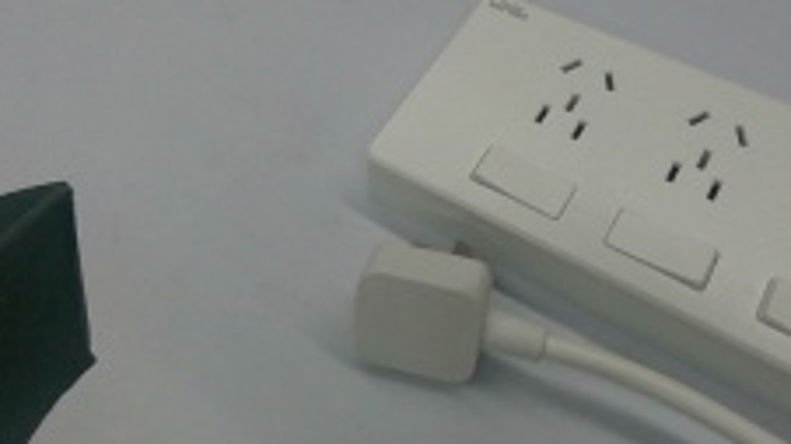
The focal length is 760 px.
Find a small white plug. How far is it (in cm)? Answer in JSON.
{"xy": [425, 288], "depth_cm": 20.3}
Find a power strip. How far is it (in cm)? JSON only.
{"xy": [635, 187], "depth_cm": 23.0}
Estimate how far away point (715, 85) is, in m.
0.249
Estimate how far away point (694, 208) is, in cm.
22.5
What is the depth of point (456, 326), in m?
0.207
